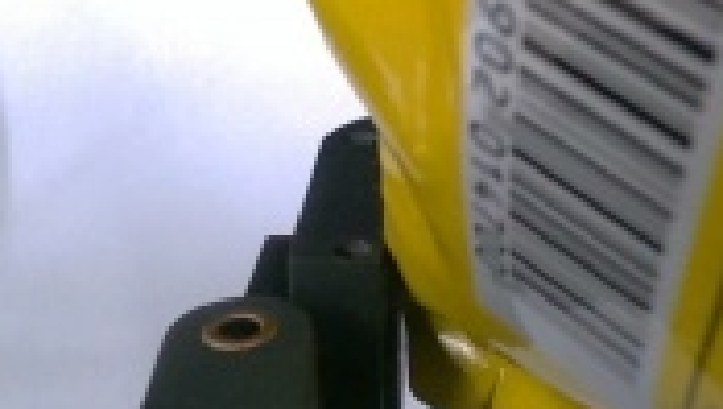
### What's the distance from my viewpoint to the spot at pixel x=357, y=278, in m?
0.089

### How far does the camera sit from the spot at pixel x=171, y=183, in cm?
28.5

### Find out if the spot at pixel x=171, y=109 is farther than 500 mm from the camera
no

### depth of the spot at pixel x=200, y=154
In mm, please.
291

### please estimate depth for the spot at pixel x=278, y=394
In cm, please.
7.3

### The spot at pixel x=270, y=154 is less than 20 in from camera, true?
yes

